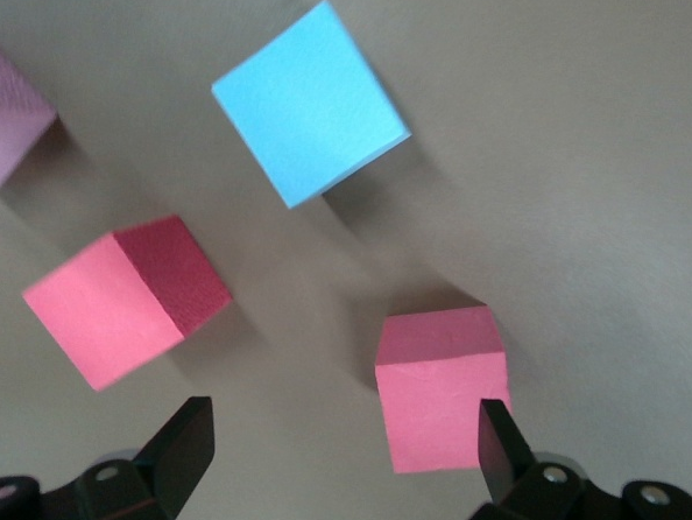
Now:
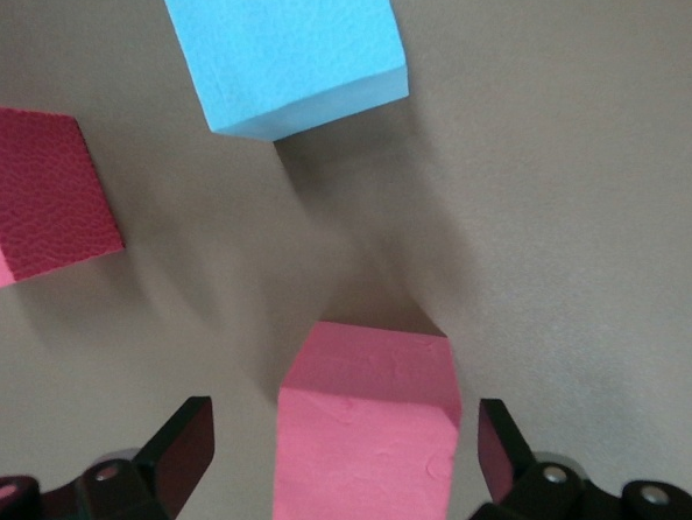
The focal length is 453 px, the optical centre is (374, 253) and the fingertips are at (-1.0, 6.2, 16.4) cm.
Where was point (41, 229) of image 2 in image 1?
[185, 299]
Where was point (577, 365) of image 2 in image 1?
[594, 302]
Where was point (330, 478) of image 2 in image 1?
[425, 422]
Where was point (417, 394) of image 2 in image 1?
[471, 349]
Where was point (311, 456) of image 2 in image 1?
[408, 409]
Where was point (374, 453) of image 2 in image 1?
[451, 396]
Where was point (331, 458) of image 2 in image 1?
[422, 407]
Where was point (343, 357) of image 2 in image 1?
[412, 336]
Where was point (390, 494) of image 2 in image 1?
[470, 423]
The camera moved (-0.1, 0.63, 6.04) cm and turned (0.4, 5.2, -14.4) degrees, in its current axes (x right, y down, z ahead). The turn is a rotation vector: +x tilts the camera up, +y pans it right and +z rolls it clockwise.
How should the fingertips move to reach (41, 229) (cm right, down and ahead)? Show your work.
Same point in image 1: (185, 299)
Lens distortion: small
Without the rotation = (185, 299) rotated by (-0.4, -5.2, 14.4) degrees = (129, 248)
Shift in x = 129 - 41 = 88 px
Pixels from centre = 129 - 374 = -245 px
Depth = (focal length * move right - pixels from centre * move ahead) / shift = (453 * (-0.1) - (-245) * 6.04) / 88 = (-45.3 - (-1479.8)) / 88 = 1434.5 / 88 = 16.3 cm
Right of the camera ~ -12.2 cm
Down from the camera ~ -0.9 cm
From the fingertips = (right, down, depth) - fingertips = (-12.2, -0.9, 16.3) - (-1.0, 6.2, 16.4) = (-11.2, -7.1, -0.1) cm
Between the fingers? no
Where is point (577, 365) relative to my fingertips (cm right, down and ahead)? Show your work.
Same point in image 1: (594, 302)
Lens distortion: small
Without the rotation = (594, 302) rotated by (-0.4, -5.2, 14.4) degrees = (527, 350)
Shift in x = 527 - 577 = -50 px
Pixels from centre = 527 - 374 = 153 px
Depth = (focal length * move right - pixels from centre * move ahead) / shift = (453 * (-0.1) - 153 * 6.04) / (-50) = (-45.3 - 924.12) / (-50) = -969.42 / (-50) = 19.4 cm
Right of the camera = (x - centre x) * depth / focal length = (577 - 374) * 19.4 / 453 = 8.7 cm
Down from the camera = (y - centre y) * depth / focal length = (365 - 253) * 19.4 / 453 = 4.8 cm
From the fingertips = (right, down, depth) - fingertips = (8.7, 4.8, 19.4) - (-1.0, 6.2, 16.4) = (9.7, -1.4, 3.0) cm
Between the fingers? no
